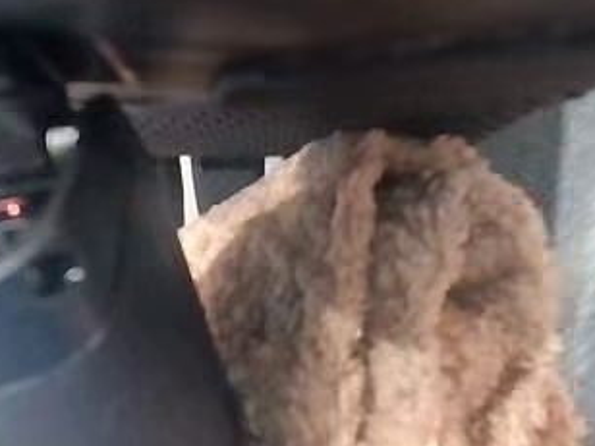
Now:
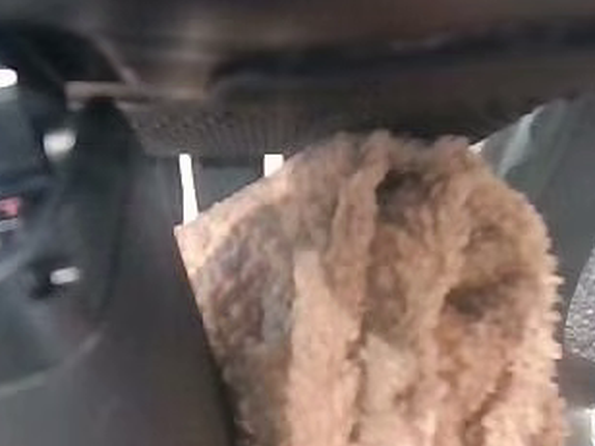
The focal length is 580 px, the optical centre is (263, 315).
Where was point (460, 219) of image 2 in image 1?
moved
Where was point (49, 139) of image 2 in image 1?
on the gripper
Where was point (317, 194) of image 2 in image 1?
moved
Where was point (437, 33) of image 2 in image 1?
on the gripper
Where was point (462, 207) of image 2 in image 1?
moved
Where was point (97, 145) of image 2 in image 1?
on the gripper
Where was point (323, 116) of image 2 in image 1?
on the gripper
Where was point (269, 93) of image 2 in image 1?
on the gripper
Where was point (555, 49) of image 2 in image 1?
on the gripper
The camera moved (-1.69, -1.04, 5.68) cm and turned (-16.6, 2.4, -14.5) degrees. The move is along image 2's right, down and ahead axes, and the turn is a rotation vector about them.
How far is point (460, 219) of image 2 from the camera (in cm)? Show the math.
Same point in image 1: it moved, so can't triangulate
Depth ≈ 8.1 cm
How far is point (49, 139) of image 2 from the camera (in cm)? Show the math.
Same point in image 1: it moves with the camera, so can't triangulate
Depth ≈ 5.7 cm
